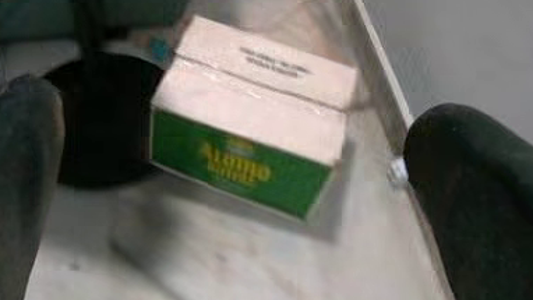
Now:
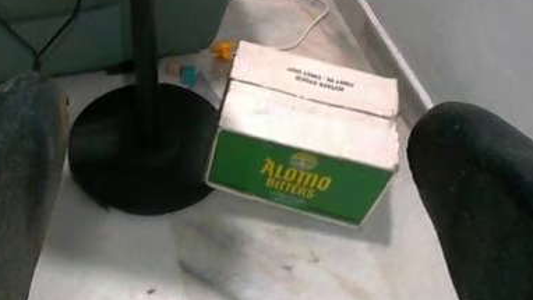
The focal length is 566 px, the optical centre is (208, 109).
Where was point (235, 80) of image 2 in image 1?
[180, 56]
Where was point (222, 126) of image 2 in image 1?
[156, 104]
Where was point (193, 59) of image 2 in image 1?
[165, 32]
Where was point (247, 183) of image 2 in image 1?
[188, 165]
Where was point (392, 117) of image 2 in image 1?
[344, 110]
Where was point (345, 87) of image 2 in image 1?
[298, 73]
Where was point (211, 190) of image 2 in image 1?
[155, 169]
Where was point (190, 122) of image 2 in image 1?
[145, 97]
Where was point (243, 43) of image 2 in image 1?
[198, 19]
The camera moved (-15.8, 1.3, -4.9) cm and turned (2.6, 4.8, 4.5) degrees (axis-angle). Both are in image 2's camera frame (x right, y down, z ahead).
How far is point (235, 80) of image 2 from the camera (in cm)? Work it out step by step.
Same point in image 1: (180, 56)
Lens distortion: small
Without the rotation = (180, 56) rotated by (-2.6, -4.8, -4.5) degrees = (129, 86)
Parallax in x = 129 − 235 = -106 px
Pixels from centre = 129 − 208 = -79 px
Depth = (focal length × move right − pixels from centre × move ahead) ÷ parallax = (566 × (-15.8) − (-79) × (-4.9)) ÷ (-106) = (-8942.8 − 387.1) ÷ (-106) = -9329.9 ÷ (-106) = 88.0 cm
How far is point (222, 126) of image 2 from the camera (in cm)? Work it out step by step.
Same point in image 1: (156, 104)
Lens distortion: small
Without the rotation = (156, 104) rotated by (-2.6, -4.8, -4.5) degrees = (108, 136)
Parallax in x = 108 − 222 = -114 px
Pixels from centre = 108 − 208 = -100 px
Depth = (focal length × move right − pixels from centre × move ahead) ÷ parallax = (566 × (-15.8) − (-100) × (-4.9)) ÷ (-114) = (-8942.8 − 490) ÷ (-114) = -9432.8 ÷ (-114) = 82.7 cm
